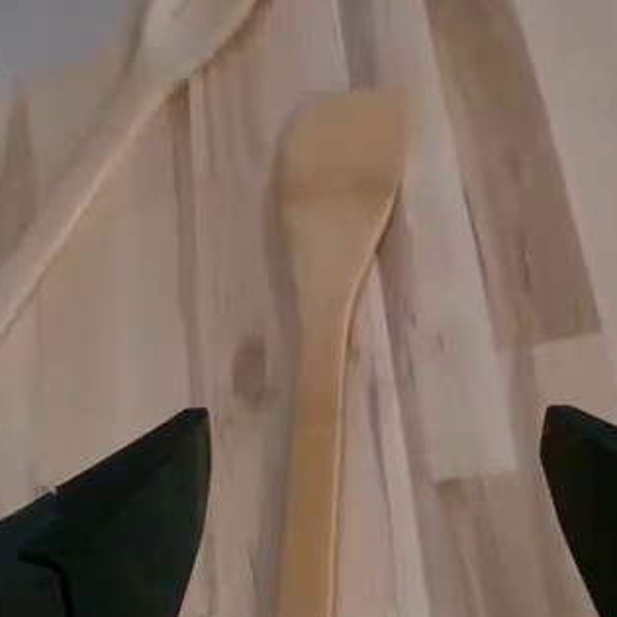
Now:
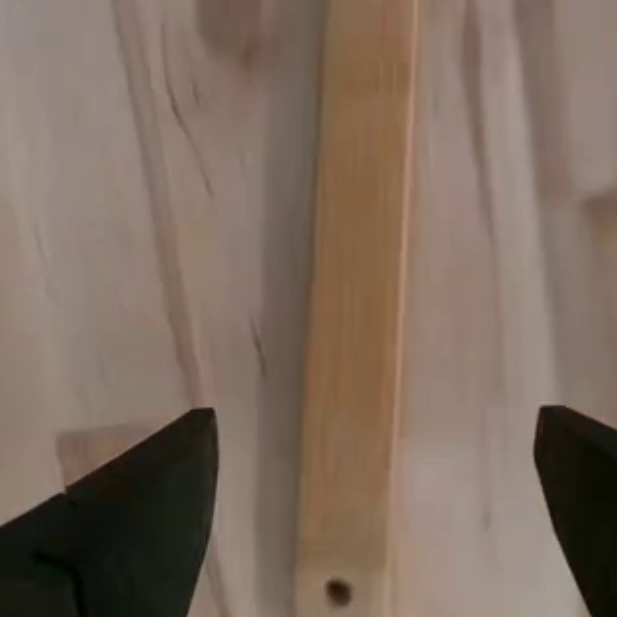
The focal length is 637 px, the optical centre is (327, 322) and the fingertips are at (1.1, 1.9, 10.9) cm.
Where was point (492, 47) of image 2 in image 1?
[384, 398]
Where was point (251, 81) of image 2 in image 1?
[257, 414]
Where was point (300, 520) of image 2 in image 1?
out of view
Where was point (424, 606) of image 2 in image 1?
out of view
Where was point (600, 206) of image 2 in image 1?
[446, 489]
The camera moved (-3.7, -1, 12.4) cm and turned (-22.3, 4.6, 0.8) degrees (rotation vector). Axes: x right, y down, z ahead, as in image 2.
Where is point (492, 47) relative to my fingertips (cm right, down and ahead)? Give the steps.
In image 1: (384, 398)
Lens distortion: small
Without the rotation = (384, 398) rotated by (22.3, -4.6, -0.8) degrees = (332, 145)
Parallax in x = 332 - 492 = -160 px
Pixels from centre = 332 - 327 = 5 px
Depth = (focal length * move right - pixels from centre * move ahead) / parallax = (637 * (-3.7) - 5 * 12.4) / (-160) = (-2356.9 - 62) / (-160) = -2418.9 / (-160) = 15.1 cm
Right of the camera = (x - centre x) * depth / focal length = (492 - 327) * 15.1 / 637 = 3.9 cm
Down from the camera = (y - centre y) * depth / focal length = (47 - 322) * 15.1 / 637 = -6.5 cm
Offset = (right, down, depth) - fingertips = (3.9, -6.5, 15.1) - (1.1, 1.9, 10.9) = (2.8, -8.4, 4.2) cm
Between the fingers? no
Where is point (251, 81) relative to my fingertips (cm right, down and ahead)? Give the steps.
In image 1: (257, 414)
Lens distortion: small
Without the rotation = (257, 414) rotated by (22.3, -4.6, -0.8) degrees = (202, 163)
Parallax in y = 163 - 81 = 82 px
Pixels from centre = 163 - 322 = -159 px
Depth = (focal length * move down - pixels from centre * move ahead) / parallax = (637 * (-1) - (-159) * 12.4) / 82 = (-637 - (-1971.6)) / 82 = 1334.6 / 82 = 16.3 cm
Right of the camera = (x - centre x) * depth / focal length = (251 - 327) * 16.3 / 637 = -1.9 cm
Down from the camera = (y - centre y) * depth / focal length = (81 - 322) * 16.3 / 637 = -6.2 cm
Offset = (right, down, depth) - fingertips = (-1.9, -6.2, 16.3) - (1.1, 1.9, 10.9) = (-3.0, -8.1, 5.4) cm
Between the fingers? no
